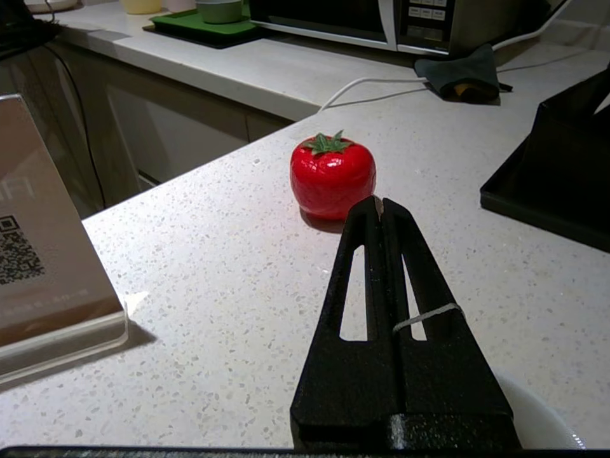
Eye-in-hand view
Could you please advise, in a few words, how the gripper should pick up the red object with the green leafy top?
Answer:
Grip gently around its sides.
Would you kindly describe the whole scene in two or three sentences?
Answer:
A black two-fingered gripper reaches over a pale speckled countertop towards a shiny red tomato-like object with green leaves on top. A sign with a QR code stands in a clear holder on the left, and a black object sits on the right. In the background there is a microwave, a white cable and a green tray on the counter.
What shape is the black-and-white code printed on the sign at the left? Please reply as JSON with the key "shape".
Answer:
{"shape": "square"}
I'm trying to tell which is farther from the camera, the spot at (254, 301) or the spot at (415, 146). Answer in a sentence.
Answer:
Of the pair the spot at (254, 301) and the spot at (415, 146), the one farther out is the spot at (415, 146).
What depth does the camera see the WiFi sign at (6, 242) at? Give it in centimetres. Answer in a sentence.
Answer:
Seen from the camera, the WiFi sign at (6, 242) lies at a depth of 24.2 centimetres.
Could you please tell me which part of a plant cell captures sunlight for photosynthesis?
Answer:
The chloroplast
